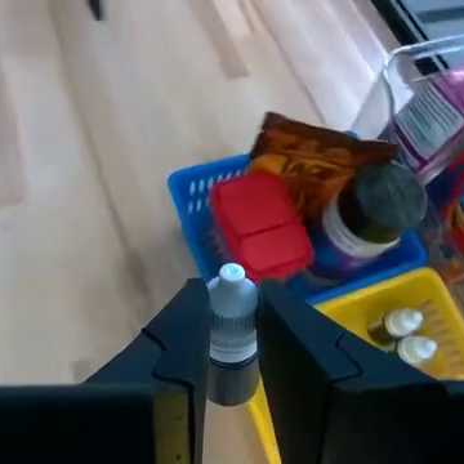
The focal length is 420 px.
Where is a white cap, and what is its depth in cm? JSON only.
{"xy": [232, 321], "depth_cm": 9.8}
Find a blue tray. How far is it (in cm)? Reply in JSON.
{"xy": [191, 193], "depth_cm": 28.8}
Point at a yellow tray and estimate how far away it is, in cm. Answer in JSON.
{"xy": [447, 316], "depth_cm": 27.1}
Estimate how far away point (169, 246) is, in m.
0.325
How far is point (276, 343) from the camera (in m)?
0.084
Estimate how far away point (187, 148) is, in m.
0.364
